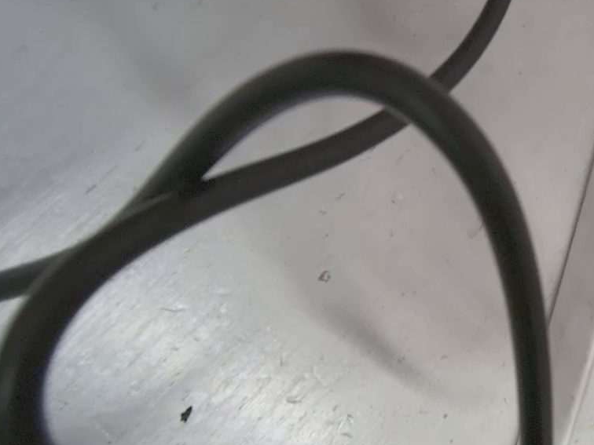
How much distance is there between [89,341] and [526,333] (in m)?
0.126

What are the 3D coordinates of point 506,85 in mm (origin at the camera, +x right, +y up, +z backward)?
(65, 41, -158)

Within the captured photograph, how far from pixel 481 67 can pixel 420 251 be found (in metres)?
0.060

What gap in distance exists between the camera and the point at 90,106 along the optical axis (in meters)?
0.149

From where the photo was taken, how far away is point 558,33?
15.4cm

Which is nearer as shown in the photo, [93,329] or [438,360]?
[93,329]

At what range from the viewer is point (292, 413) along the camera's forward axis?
7.36 inches

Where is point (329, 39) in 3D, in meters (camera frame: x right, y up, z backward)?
(0.009, 0.046, -0.148)

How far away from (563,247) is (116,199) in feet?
0.467

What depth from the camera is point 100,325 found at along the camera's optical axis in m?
0.168

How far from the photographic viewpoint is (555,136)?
0.166 meters

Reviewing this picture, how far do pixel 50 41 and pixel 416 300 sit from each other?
4.57 inches

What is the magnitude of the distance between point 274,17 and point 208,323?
83 millimetres

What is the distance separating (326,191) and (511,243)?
95 mm

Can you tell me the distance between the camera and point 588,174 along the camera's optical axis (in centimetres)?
17.3

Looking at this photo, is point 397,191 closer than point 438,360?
Yes

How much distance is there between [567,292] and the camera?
17.8cm

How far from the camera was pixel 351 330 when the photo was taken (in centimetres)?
18.0

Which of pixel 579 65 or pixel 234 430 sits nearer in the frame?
pixel 579 65

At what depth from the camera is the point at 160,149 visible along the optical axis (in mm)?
154

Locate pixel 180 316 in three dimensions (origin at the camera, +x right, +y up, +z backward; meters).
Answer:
(-0.029, -0.025, -0.171)
